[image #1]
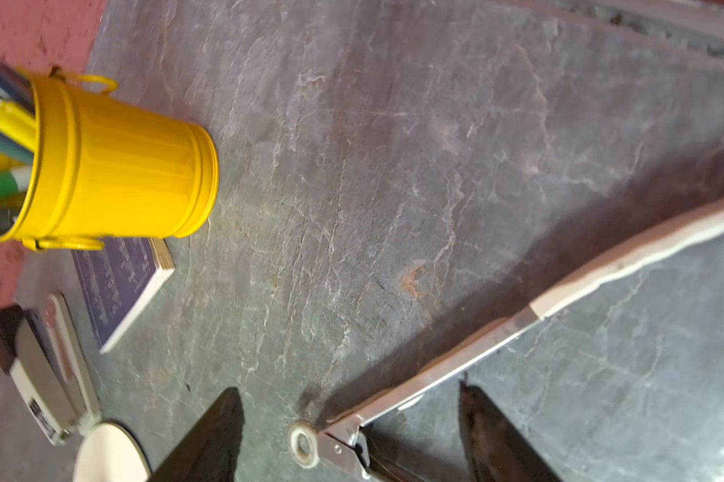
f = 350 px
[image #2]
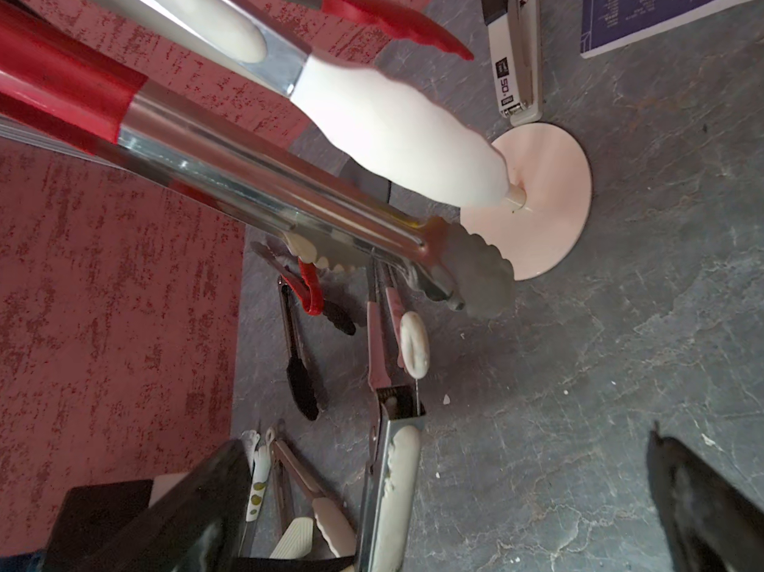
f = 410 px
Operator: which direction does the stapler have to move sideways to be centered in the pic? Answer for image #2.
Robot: left
